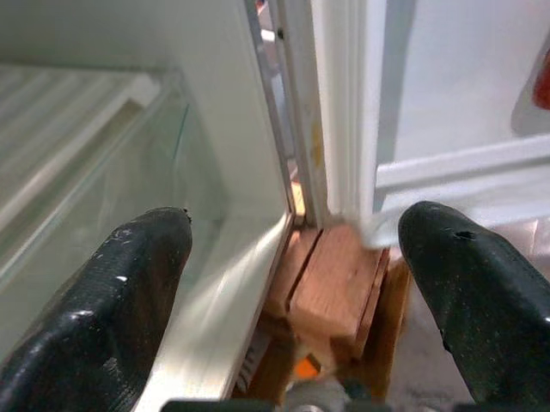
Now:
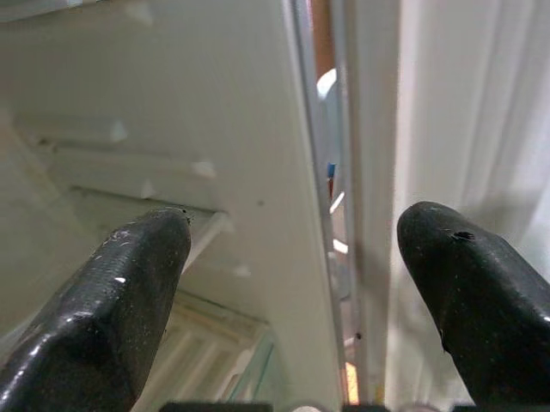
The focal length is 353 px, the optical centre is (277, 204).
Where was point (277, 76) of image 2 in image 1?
out of view
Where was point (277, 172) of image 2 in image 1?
out of view
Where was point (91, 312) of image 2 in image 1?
on the gripper
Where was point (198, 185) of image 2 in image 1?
out of view
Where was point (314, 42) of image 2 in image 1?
out of view
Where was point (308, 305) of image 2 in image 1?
out of view
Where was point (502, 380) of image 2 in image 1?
on the gripper
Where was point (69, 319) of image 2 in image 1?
on the gripper
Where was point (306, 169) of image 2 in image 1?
out of view
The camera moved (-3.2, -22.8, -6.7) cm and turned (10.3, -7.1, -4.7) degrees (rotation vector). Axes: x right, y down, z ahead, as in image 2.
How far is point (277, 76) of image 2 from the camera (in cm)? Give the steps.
Same point in image 1: out of view, so can't triangulate
Depth: about 19.9 cm
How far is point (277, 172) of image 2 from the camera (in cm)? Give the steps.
Same point in image 1: out of view, so can't triangulate
Depth: about 24.9 cm
